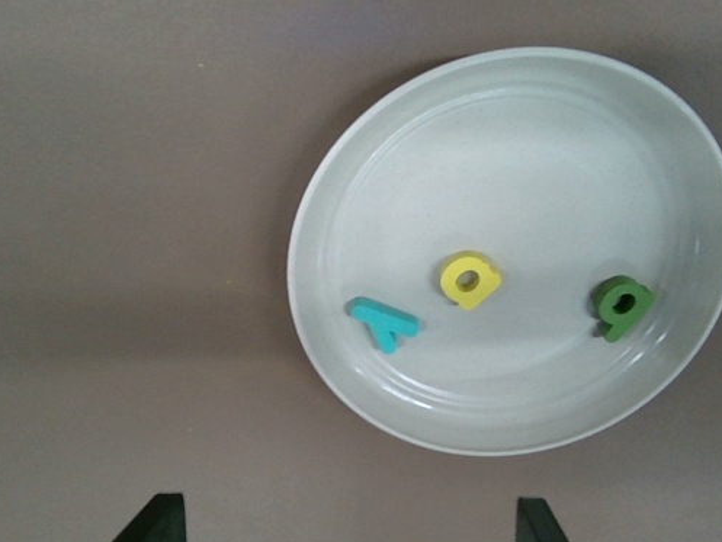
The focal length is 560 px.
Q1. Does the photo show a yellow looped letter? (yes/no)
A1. yes

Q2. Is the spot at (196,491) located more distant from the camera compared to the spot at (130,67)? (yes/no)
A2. yes

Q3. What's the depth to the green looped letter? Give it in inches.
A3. 10.6

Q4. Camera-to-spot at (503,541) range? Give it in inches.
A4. 13.8

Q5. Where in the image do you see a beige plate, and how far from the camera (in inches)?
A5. (361,186), 9.7in

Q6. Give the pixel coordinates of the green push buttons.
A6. not in the image

